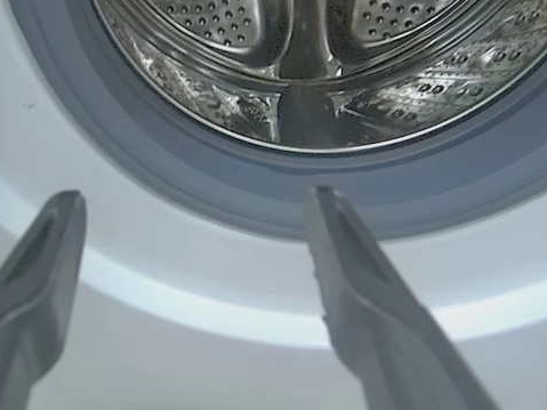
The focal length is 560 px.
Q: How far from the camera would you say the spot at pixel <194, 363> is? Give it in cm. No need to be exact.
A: Approximately 42 centimeters.
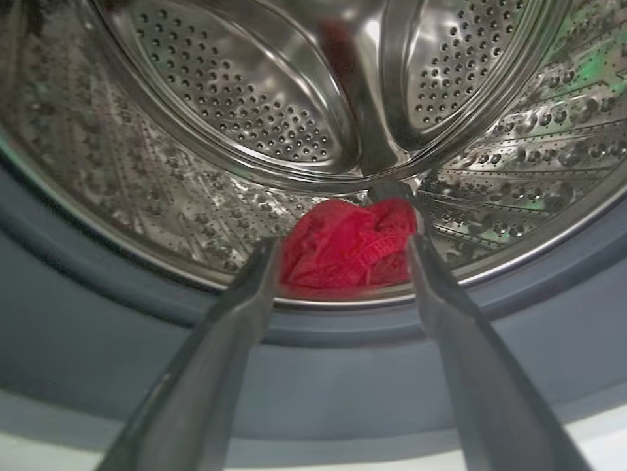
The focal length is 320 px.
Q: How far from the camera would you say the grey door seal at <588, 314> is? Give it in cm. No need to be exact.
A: Approximately 15 centimeters.
